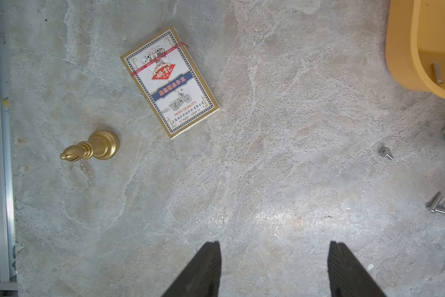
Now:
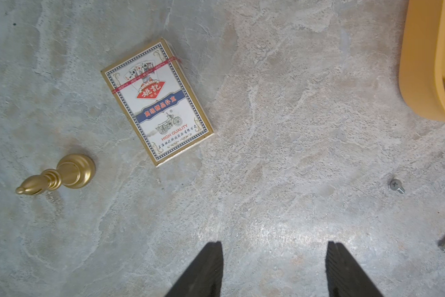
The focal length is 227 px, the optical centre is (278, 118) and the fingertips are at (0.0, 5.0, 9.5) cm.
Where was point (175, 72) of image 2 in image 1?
[183, 55]
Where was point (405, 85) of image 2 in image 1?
[390, 60]
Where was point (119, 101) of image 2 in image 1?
[137, 82]
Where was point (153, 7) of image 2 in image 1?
out of view
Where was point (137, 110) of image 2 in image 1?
[153, 90]
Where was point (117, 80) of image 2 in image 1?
[135, 64]
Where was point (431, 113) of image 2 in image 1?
[415, 85]
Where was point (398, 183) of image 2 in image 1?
[387, 150]
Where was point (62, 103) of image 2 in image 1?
[89, 87]
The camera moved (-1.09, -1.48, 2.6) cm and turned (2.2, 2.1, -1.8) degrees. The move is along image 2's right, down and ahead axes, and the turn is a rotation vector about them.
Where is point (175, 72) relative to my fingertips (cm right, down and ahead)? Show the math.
In image 1: (183, 55)
Lens distortion: small, but non-square pixels can throw off triangulation
Estimated depth ≈ 19.0 cm
Right of the camera ≈ -8.6 cm
Down from the camera ≈ -3.7 cm
From the fingertips = (right, down, depth) - fingertips = (-8.6, -3.7, 19.0) - (0.0, 5.0, 9.5) = (-8.6, -8.7, 9.5) cm
Would closing now pinch that exact spot? no
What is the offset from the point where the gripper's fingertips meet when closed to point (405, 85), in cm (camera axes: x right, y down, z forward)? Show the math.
In image 1: (390, 60)
Lens distortion: small
With the camera's turn undone = (390, 60) rotated by (-2.2, -2.1, 1.8) degrees = (381, 73)
Disparity in x = 381 - 405 = -24 px
Pixels from centre = 381 - 278 = 103 px
Depth = (focal length * move right - pixels from centre * move ahead) / disparity = (227 * (-1.09) - 103 * 2.6) / (-24) = (-247.43 - 267.8) / (-24) = -515.23 / (-24) = 21.5 cm
Right of the camera = (x - centre x) * depth / focal length = (405 - 278) * 21.5 / 227 = 12.0 cm
Down from the camera = (y - centre y) * depth / focal length = (85 - 118) * 21.5 / 227 = -3.1 cm
From the fingertips = (right, down, depth) - fingertips = (12.0, -3.1, 21.5) - (0.0, 5.0, 9.5) = (12.0, -8.1, 12.0) cm
Would closing now pinch that exact spot? no
